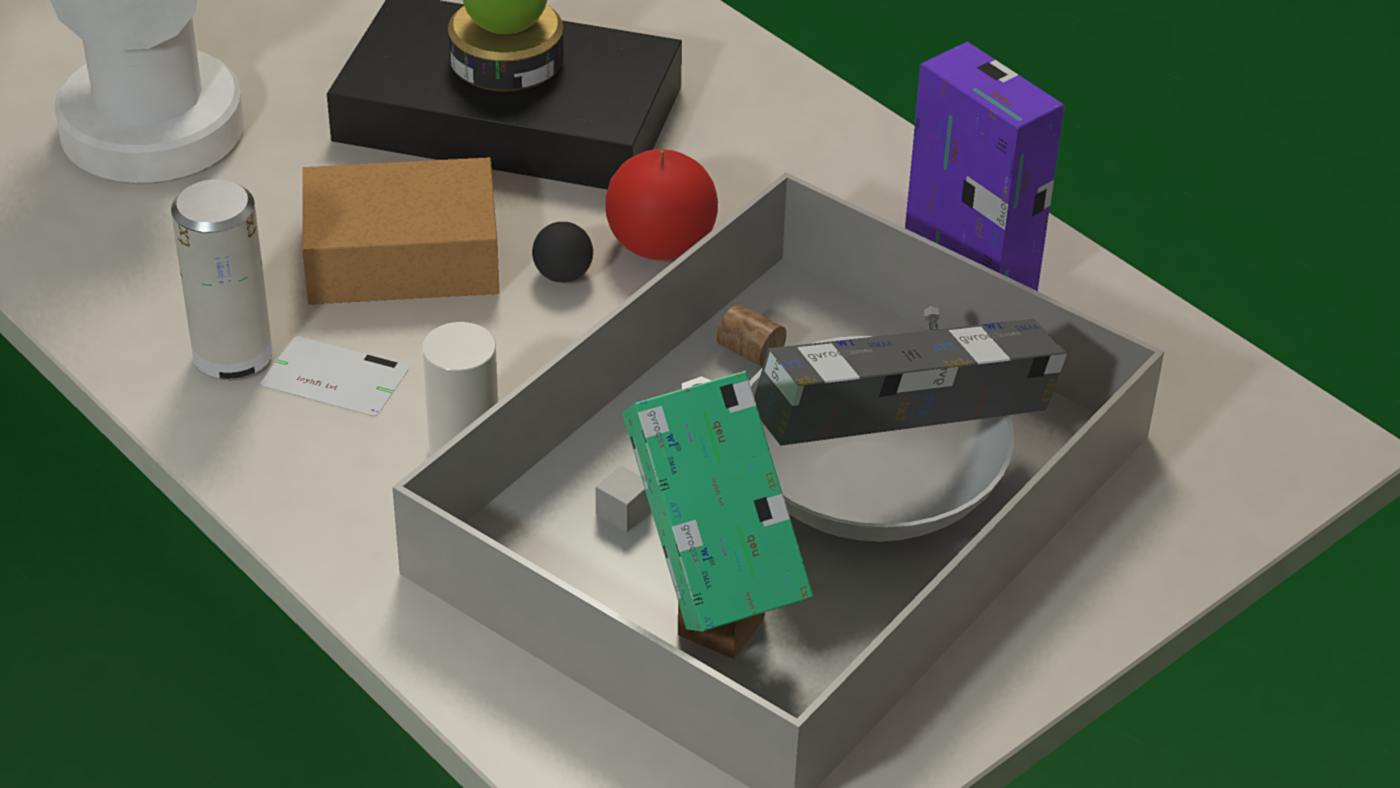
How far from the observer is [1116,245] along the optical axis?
3.154m

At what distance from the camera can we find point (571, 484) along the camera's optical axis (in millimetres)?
1631

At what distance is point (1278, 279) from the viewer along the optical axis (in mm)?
3112

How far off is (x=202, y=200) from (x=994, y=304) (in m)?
0.523

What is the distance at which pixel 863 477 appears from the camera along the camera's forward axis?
163.6cm

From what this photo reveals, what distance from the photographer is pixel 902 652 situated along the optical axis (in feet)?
4.838

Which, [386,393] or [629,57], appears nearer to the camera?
[386,393]

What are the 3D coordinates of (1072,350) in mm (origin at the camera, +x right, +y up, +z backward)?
(245, 29, -1675)

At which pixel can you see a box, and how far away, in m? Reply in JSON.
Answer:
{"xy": [983, 162], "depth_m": 1.698}

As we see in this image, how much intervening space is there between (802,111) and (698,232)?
0.704 ft

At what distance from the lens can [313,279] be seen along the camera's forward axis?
174.6 cm

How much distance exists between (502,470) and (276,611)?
3.666ft

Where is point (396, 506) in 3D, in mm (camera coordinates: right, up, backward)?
(-183, -68, -1532)

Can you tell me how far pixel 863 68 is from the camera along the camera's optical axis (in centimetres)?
342.5

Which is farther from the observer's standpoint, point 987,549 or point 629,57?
point 629,57

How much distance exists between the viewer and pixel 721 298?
175.6 centimetres

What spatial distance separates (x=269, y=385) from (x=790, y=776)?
488mm

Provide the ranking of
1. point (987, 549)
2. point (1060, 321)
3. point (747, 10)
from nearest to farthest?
1. point (987, 549)
2. point (1060, 321)
3. point (747, 10)
